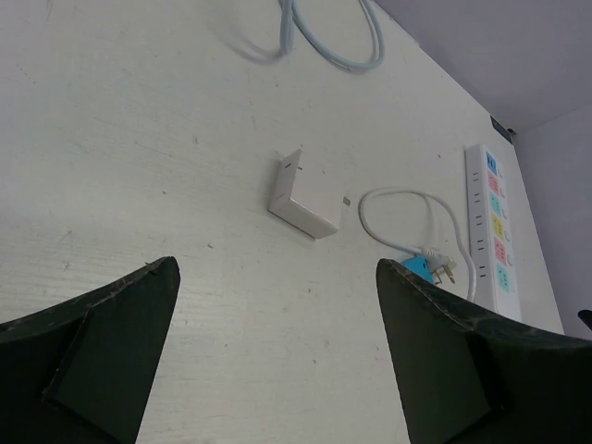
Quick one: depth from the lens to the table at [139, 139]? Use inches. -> 9.5 in
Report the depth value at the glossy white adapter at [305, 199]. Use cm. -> 28.9 cm
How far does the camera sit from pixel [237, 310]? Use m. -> 0.253 m
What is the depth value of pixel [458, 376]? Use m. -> 0.079 m
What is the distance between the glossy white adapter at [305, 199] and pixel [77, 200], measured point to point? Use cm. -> 15.8 cm
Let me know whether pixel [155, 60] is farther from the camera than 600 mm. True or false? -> false
